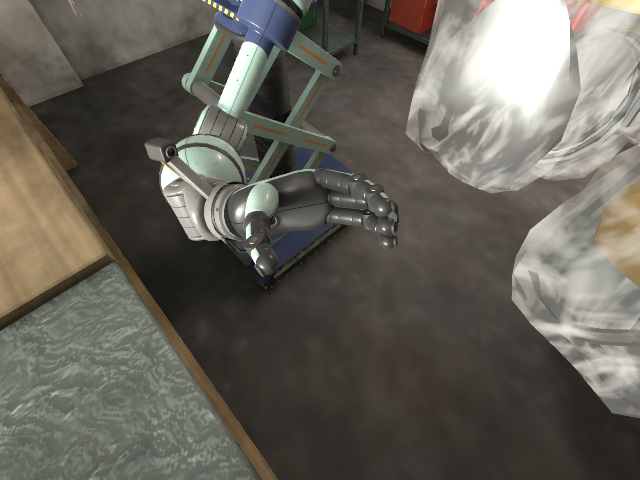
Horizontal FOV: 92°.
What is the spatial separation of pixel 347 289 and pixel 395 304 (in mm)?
207

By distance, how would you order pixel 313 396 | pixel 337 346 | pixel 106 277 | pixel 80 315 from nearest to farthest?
pixel 80 315 → pixel 106 277 → pixel 313 396 → pixel 337 346

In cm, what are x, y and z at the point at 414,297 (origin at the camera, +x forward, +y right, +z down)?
(130.0, 39.7, 24.1)

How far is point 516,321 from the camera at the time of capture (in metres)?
1.246

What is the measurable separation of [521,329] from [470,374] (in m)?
0.298

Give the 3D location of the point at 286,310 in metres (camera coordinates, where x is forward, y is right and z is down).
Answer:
(1.264, -0.137, 0.288)

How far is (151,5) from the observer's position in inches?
85.93

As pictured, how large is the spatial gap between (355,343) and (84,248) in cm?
96.5

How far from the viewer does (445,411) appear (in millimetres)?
1070

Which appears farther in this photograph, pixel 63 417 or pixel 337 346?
pixel 337 346

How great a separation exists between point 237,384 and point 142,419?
2.720ft

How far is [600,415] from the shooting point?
1.067 meters

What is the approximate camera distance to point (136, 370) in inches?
14.95

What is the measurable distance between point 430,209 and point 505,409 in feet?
2.920

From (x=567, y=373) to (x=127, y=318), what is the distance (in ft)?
4.690

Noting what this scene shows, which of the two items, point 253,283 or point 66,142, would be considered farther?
point 66,142

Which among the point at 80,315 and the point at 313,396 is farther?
the point at 313,396

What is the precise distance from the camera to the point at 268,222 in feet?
0.844

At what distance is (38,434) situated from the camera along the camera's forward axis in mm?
343

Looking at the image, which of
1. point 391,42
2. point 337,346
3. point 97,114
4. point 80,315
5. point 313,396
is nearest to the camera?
point 80,315

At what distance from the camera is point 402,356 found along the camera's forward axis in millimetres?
1169

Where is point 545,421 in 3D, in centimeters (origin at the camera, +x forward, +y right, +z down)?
(105.6, 76.9, 61.9)

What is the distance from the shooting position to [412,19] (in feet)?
7.498
